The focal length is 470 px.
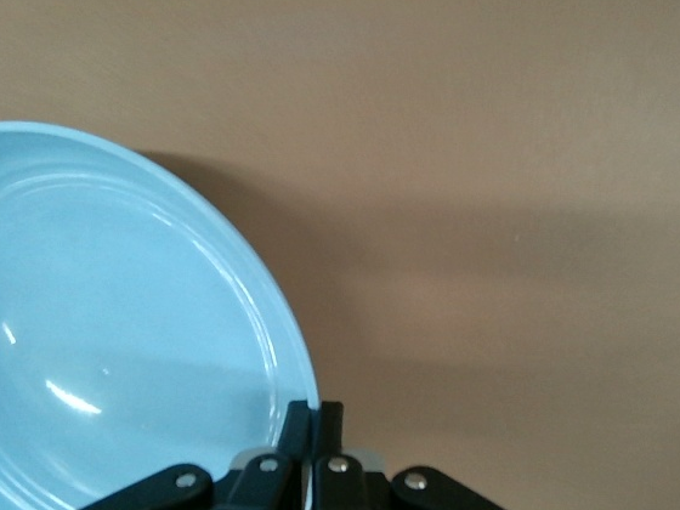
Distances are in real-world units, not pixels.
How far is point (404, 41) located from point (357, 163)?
0.052m

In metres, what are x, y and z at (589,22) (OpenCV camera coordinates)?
(0.101, -0.094, 0.187)

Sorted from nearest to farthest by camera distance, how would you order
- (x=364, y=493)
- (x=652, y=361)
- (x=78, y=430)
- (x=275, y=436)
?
(x=364, y=493)
(x=275, y=436)
(x=78, y=430)
(x=652, y=361)

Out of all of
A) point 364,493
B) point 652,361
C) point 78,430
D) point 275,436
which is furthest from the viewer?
point 652,361

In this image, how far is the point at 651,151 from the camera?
0.648ft

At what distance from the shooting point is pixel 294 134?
197 mm

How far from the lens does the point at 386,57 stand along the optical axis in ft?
0.626

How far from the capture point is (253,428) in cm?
17.9

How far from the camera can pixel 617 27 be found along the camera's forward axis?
18.8 centimetres

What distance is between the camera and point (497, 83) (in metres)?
0.193

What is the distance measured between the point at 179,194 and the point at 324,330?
9.8 centimetres

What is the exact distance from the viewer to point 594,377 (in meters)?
0.220

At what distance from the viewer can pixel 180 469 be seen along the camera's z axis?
112mm

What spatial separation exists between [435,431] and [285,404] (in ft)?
0.302

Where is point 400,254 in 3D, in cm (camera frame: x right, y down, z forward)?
(2.7, 0.0, 20.7)

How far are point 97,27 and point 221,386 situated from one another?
0.151 metres

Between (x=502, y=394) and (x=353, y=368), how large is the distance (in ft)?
0.237

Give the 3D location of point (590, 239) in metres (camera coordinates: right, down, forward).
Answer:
(0.112, -0.007, 0.206)

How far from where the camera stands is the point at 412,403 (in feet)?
0.730

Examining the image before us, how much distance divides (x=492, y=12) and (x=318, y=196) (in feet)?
0.334

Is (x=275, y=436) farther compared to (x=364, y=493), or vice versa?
(x=275, y=436)

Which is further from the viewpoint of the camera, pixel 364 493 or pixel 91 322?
pixel 91 322
